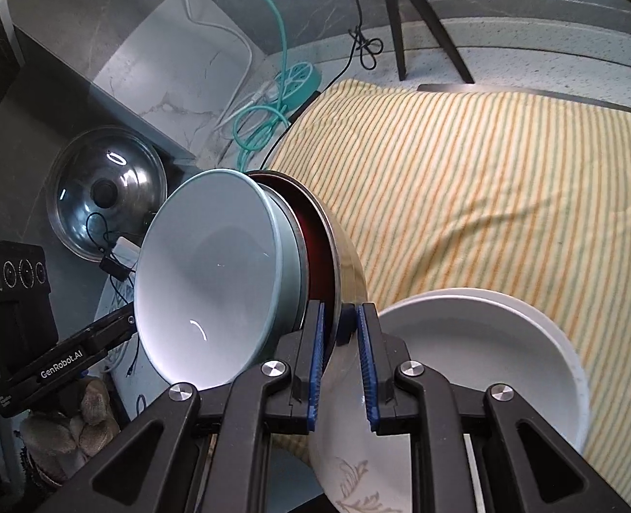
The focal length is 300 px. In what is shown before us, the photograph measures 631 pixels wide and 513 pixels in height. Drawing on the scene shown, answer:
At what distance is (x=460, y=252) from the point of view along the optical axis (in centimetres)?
22.3

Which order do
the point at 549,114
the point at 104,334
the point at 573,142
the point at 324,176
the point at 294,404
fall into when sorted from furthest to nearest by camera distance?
the point at 324,176 → the point at 549,114 → the point at 573,142 → the point at 104,334 → the point at 294,404

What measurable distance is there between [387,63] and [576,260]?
1.352ft

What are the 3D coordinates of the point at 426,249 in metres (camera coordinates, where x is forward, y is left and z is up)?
(0.235, -0.091, 0.005)

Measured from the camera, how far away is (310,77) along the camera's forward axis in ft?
1.529

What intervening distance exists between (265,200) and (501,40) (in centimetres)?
42.2

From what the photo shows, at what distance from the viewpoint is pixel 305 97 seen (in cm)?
48.2

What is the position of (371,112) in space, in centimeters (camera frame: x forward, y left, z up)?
(33.8, -6.8, 17.9)

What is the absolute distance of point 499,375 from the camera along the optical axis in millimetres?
159

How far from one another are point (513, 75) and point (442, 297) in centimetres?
32.8

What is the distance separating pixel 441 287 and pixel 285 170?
0.831ft

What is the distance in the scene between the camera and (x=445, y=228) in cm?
23.3

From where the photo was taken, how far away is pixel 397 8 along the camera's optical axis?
0.856 feet

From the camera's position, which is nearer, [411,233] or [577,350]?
[577,350]

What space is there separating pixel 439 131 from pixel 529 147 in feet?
0.319

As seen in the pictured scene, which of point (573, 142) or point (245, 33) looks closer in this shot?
point (573, 142)

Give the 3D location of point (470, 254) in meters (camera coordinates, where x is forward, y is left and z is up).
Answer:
(0.217, -0.124, 0.000)

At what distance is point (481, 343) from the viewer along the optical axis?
168 millimetres

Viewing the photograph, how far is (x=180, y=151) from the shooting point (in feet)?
1.799

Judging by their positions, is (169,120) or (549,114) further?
(169,120)

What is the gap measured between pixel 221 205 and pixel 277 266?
5.6 cm

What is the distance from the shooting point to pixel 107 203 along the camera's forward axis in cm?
52.6

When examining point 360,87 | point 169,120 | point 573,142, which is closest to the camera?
point 573,142
